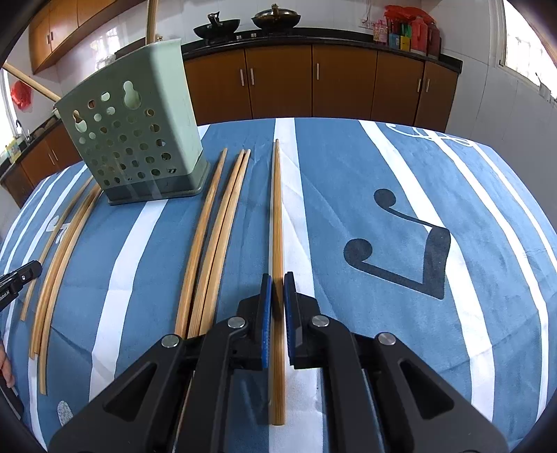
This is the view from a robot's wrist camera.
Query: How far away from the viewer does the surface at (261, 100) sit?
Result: Its depth is about 112.9 centimetres.
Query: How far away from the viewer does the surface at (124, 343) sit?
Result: Its depth is about 10.1 centimetres.
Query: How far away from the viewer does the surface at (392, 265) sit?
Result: Its depth is about 13.2 centimetres.
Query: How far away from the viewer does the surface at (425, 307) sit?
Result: Its depth is about 10.9 centimetres.
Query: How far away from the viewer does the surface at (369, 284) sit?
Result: Its depth is about 12.5 centimetres.
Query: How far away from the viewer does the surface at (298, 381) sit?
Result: Its depth is about 9.1 centimetres.
